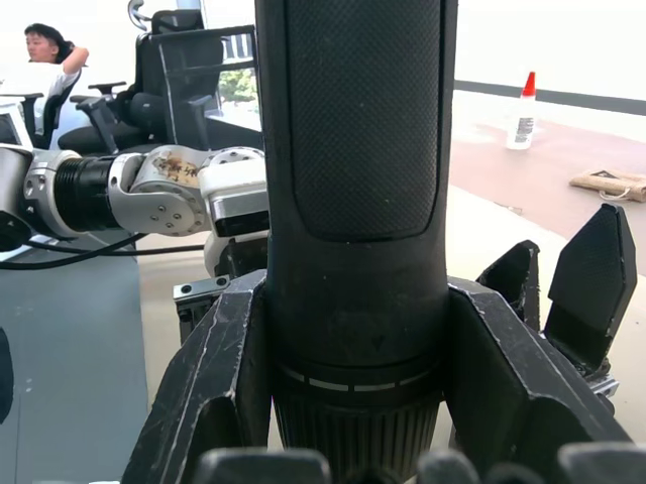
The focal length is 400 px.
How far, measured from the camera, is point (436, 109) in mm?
64

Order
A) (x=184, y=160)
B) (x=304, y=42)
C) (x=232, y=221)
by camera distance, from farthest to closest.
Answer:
(x=184, y=160), (x=232, y=221), (x=304, y=42)

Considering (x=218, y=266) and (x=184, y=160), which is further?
(x=184, y=160)

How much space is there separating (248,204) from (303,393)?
130mm

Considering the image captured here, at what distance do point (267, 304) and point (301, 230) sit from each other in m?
0.021

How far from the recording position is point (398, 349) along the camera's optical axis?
0.235ft

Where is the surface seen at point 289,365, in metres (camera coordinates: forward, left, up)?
(0.077, 0.007, -0.025)

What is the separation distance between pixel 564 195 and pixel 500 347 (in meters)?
0.489

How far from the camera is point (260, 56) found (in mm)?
65

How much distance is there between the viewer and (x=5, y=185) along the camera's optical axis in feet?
0.891

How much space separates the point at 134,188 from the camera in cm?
26.7

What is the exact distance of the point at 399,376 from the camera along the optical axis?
7.3cm

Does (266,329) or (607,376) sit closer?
(266,329)

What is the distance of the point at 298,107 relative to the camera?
0.062m

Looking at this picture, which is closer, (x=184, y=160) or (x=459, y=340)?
(x=459, y=340)

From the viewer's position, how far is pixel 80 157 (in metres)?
0.291

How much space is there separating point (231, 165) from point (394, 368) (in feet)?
0.564

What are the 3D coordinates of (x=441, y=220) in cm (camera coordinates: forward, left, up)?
(7.1, -2.1, 0.3)

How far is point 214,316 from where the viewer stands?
7.3 cm

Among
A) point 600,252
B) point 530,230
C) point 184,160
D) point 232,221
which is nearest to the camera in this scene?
point 600,252

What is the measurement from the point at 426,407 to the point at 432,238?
3.6 centimetres

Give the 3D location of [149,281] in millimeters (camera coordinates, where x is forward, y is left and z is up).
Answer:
(344, 152, -39)

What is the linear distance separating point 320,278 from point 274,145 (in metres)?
0.024
